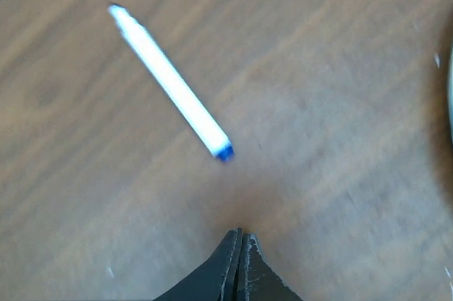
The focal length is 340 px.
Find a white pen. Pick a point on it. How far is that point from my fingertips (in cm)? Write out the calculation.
Where the fingertips would meet: at (242, 240), depth ≈ 14.8 cm
White pen: at (136, 35), depth ≈ 15.1 cm
Ahead = object depth − fingertip depth = 15.1 − 14.8 = 0.3 cm
Right of the fingertips ≈ -4.9 cm
Down from the fingertips ≈ -9.2 cm
Total distance = √(ahead² + right² + down²) = √(0.3² + (-4.9)² + (-9.2)²) = 10.4 cm
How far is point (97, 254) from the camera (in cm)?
14.9
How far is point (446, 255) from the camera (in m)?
0.153
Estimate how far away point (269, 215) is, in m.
0.151
